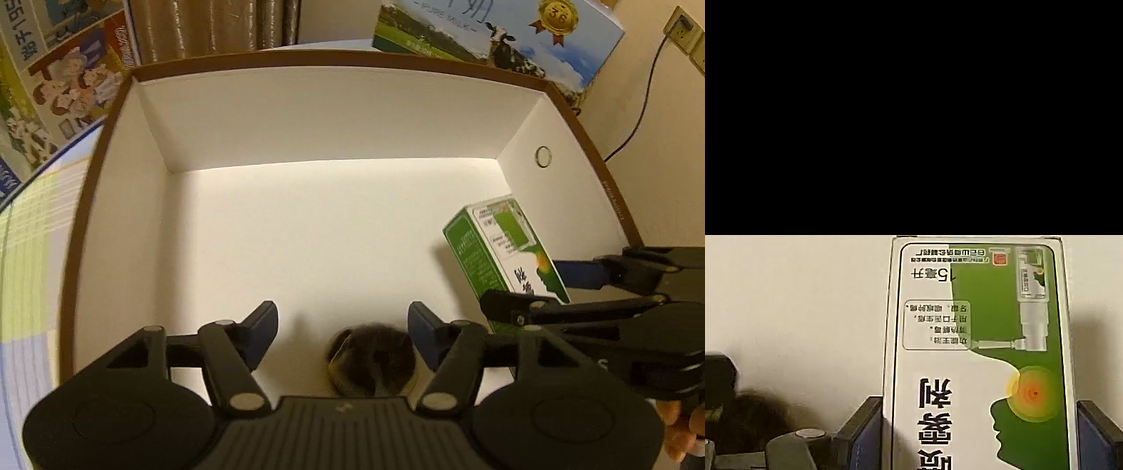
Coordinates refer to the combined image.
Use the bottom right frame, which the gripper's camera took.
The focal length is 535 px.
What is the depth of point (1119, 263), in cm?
25.7
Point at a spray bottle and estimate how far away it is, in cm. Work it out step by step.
Position in the image: (982, 383)
Opposite edges: (883, 396), (1075, 398)
Apparent span = √((1075 - 883)² + (398 - 396)²) = 192 px
Actual span ≈ 5.0 cm
Depth = focal length × actual span / apparent span = 535 × 5.0 / 192 = 13.9 cm
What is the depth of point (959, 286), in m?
0.150
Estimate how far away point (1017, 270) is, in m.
0.153
